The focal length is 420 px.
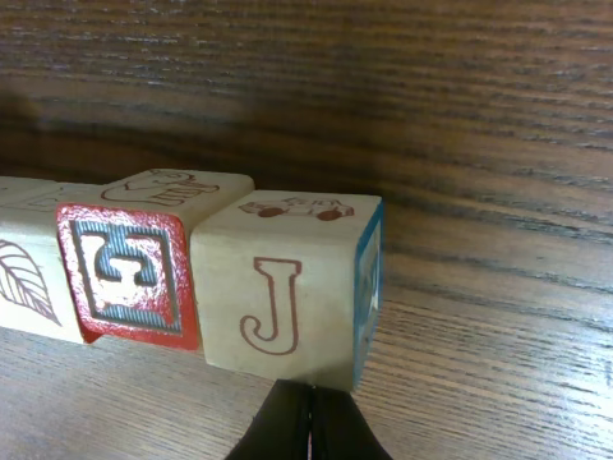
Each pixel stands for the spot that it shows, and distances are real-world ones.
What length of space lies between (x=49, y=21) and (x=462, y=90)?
0.328ft

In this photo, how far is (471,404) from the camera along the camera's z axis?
0.103 metres

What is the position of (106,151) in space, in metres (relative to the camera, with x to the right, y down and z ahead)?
(-0.053, -0.021, 0.110)

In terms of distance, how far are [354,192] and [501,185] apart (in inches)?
1.19

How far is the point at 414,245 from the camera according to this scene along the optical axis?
9.3cm

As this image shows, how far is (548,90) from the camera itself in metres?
0.075

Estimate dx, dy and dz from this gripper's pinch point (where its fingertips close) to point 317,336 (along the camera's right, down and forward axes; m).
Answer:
(0.002, -0.016, -0.022)

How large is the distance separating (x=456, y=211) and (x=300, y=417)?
5.1 centimetres

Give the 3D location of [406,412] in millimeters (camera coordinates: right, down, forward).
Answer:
(27, 48, 110)

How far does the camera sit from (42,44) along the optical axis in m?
0.105

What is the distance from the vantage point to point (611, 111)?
73 millimetres

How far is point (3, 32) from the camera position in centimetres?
10.8

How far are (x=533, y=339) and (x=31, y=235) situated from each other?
0.363 ft

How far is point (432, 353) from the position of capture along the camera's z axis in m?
0.101

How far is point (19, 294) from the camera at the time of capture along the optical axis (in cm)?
9.2

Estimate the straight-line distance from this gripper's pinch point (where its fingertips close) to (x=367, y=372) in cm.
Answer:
2.2

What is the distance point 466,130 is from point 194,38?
62 mm

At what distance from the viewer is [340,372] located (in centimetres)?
7.4

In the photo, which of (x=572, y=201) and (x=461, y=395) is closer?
(x=572, y=201)

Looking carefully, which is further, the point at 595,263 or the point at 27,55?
the point at 27,55

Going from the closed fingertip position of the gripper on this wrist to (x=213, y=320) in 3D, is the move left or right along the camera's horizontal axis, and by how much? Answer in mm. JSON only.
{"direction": "left", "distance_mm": 18}

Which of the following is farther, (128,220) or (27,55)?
(27,55)

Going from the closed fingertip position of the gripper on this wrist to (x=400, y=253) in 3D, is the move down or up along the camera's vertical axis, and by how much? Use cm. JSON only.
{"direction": "up", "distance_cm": 2.9}

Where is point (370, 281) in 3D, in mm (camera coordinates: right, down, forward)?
(13, 10, 82)

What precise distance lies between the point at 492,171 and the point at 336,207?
0.032 meters
